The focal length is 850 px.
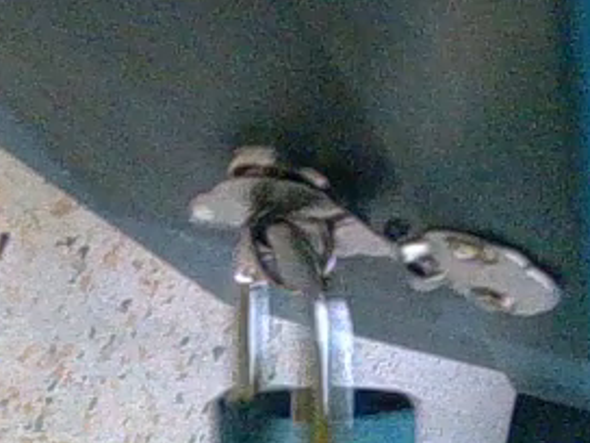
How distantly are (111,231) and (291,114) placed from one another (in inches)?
2.73

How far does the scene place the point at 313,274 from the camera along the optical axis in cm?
9.0

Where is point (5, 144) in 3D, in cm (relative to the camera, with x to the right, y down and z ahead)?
(-3.7, -1.0, 10.6)

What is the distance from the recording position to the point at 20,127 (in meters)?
0.099

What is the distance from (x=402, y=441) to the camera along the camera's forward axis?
10.1cm

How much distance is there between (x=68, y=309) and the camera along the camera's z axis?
128mm

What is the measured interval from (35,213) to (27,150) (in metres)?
0.013

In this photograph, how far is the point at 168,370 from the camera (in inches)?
6.27

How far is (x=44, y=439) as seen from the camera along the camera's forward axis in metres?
0.129

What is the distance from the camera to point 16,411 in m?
0.122

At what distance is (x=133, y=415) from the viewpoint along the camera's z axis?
0.151 m

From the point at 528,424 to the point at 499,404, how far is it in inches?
5.52

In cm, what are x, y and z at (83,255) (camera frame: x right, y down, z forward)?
(-3.2, 0.5, 12.9)

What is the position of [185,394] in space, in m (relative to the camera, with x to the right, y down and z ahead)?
(-0.022, 0.034, 0.167)

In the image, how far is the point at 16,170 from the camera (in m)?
0.112

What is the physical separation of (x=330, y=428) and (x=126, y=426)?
6.4cm
